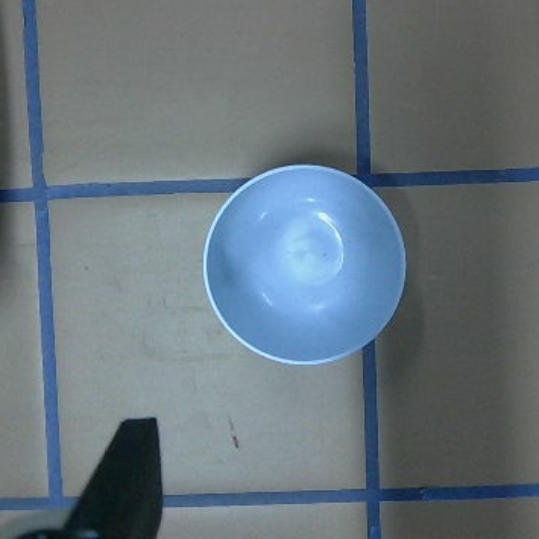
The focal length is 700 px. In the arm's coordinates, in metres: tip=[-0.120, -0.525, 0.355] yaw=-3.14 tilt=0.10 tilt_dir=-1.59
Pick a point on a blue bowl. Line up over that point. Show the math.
Blue bowl: pixel (302, 254)
Where the gripper would land: (335, 247)
Offset right in the image: about -0.024 m
Offset up in the image: about -0.005 m
Image right, in the arm's axes = (cos(yaw), sin(yaw)) = (cos(-3.14), sin(-3.14)) = (-1.000, -0.002)
Image up, in the arm's axes = (-sin(yaw), cos(yaw)) = (0.002, -1.000)
Move = offset right * image right + offset up * image up = -0.024 * (-1.000, -0.002) + (-0.005) * (0.002, -1.000) = (0.024, 0.005) m
Target = tip + move = (-0.120, -0.525) + (0.024, 0.005) = (-0.096, -0.520) m
Distance to move = sqrt(0.024^2 + 0.005^2) = 0.025 m
Already lined up (within 0.02 m)? 0.025 >= 0.02, so no
